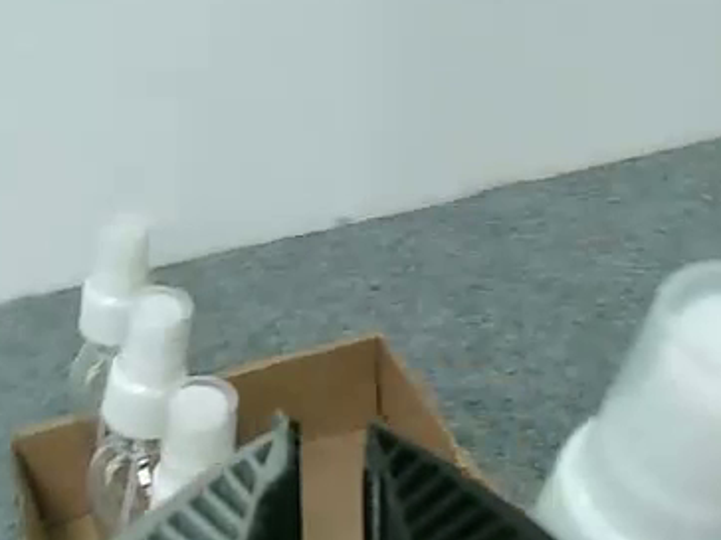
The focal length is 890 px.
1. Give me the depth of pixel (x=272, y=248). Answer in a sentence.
It's roughly 576 mm from the lens.
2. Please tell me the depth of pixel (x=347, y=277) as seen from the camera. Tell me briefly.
549 mm from the camera.
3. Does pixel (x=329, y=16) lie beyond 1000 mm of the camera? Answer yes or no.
no
